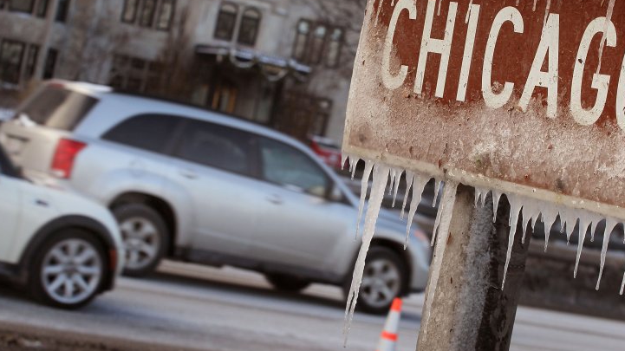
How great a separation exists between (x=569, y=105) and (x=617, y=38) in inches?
6.1

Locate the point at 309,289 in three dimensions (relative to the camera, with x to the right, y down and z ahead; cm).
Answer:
(-3, 143, 1483)

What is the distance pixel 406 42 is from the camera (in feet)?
8.30

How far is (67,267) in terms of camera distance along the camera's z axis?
9.52 m

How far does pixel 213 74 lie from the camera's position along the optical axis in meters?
50.1

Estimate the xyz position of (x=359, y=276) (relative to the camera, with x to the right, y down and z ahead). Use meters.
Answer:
(0.12, 0.26, 3.02)

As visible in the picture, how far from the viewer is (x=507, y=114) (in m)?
2.33

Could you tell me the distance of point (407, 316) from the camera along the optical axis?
13.8m

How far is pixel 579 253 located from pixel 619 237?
865 inches

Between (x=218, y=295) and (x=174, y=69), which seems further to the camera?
(x=174, y=69)

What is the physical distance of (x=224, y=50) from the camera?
47649mm

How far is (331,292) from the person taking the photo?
15.1 meters

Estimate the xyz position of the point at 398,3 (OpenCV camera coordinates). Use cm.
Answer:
(19, -38, 256)

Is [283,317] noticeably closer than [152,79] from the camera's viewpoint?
Yes

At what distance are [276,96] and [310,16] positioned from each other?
3.92 metres

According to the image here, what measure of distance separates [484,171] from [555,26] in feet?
1.04

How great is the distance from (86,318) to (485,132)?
24.6 feet

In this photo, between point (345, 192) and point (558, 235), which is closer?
point (345, 192)

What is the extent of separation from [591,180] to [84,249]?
7765mm

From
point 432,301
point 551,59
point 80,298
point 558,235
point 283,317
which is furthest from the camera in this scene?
point 558,235

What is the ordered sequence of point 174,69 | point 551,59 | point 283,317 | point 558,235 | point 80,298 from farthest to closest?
point 174,69, point 558,235, point 283,317, point 80,298, point 551,59

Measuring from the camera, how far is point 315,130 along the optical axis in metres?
51.7

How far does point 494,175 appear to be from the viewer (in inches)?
92.1
